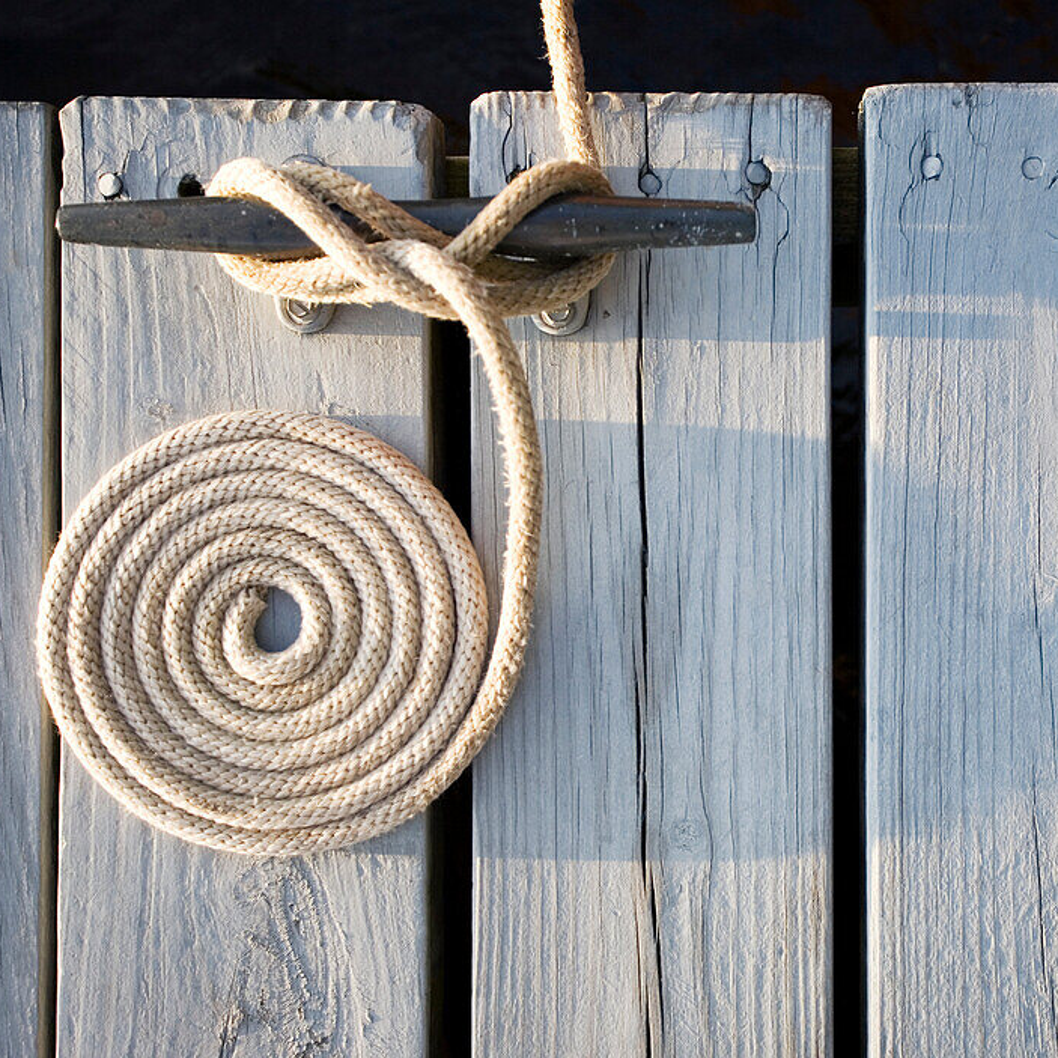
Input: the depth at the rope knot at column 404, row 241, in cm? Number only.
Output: 56.2
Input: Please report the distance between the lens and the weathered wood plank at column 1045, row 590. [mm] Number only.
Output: 629
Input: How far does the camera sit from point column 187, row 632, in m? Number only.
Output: 0.606
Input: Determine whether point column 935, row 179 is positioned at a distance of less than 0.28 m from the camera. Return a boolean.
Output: False
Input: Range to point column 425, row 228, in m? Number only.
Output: 0.578
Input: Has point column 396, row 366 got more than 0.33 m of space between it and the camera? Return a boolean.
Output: True
